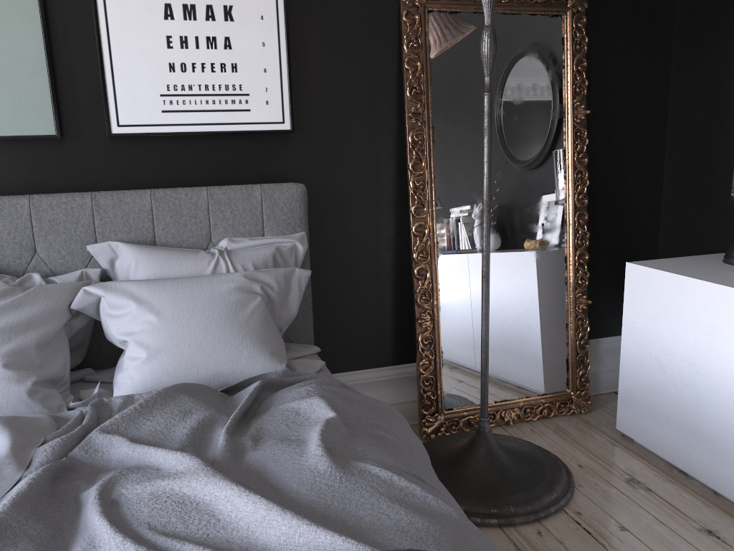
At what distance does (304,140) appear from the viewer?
116 inches

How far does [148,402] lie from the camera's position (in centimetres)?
184

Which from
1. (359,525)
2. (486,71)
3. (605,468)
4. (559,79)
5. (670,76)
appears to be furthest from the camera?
(670,76)

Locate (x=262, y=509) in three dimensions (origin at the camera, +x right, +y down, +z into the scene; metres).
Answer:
(-0.22, 0.46, 1.33)

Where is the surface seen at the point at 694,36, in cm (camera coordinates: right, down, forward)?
(169, -130, 328)

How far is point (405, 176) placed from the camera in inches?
123

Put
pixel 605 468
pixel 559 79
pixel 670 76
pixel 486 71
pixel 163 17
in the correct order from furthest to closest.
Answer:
pixel 670 76
pixel 559 79
pixel 605 468
pixel 163 17
pixel 486 71

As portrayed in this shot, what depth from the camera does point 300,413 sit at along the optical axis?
1871 mm

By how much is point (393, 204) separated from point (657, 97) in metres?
1.61

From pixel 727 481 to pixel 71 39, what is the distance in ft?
10.4

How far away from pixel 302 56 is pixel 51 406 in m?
1.80

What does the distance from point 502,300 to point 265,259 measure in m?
1.26

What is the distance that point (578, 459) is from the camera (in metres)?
2.95

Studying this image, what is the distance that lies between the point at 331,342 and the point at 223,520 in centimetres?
186

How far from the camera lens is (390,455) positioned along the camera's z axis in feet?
5.61

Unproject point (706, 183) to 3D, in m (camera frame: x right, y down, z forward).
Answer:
(1.76, -0.54, 3.30)

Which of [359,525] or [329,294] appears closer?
[359,525]

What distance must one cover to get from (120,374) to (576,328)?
2306mm

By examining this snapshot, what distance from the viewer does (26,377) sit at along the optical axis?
2074mm

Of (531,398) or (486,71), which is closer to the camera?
(486,71)

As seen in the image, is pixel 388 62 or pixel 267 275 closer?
pixel 267 275

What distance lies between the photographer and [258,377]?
2245 mm

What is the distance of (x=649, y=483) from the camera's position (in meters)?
2.73
